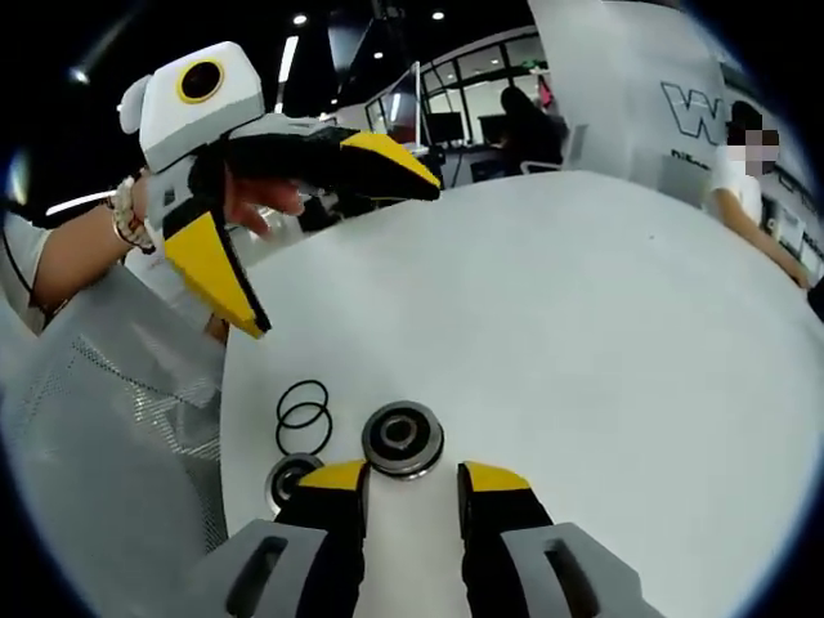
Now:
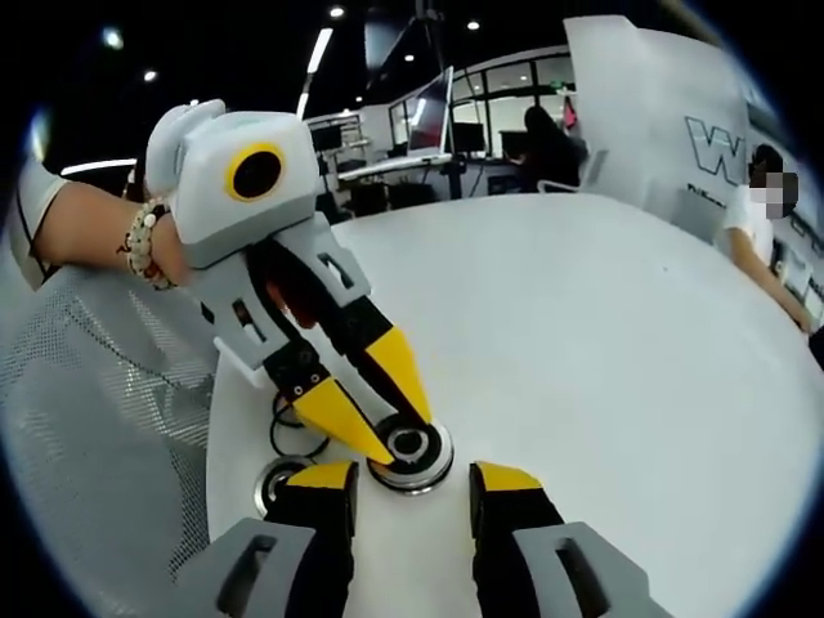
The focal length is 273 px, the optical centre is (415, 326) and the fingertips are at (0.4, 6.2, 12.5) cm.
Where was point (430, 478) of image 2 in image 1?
[423, 461]
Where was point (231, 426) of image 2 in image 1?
[239, 433]
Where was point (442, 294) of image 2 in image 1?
[428, 287]
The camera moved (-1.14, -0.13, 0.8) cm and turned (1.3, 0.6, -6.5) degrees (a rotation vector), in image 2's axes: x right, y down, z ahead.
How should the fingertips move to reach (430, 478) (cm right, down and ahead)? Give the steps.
Match in image 1: (423, 461)
Lens distortion: too large to triangulate
Depth ≈ 10.6 cm
Right of the camera ≈ 0.7 cm
Down from the camera ≈ 6.6 cm
Offset = (right, down, depth) - fingertips = (0.7, 6.6, 10.6) - (0.4, 6.2, 12.5) = (0.3, 0.4, -1.9) cm
Between the fingers? yes
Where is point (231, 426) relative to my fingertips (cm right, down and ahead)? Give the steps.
Match in image 1: (239, 433)
Lens distortion: too large to triangulate
Depth ≈ 15.0 cm
Right of the camera ≈ -12.9 cm
Down from the camera ≈ 7.0 cm
Offset = (right, down, depth) - fingertips = (-12.9, 7.0, 15.0) - (0.4, 6.2, 12.5) = (-13.3, 0.8, 2.5) cm
Between the fingers? no
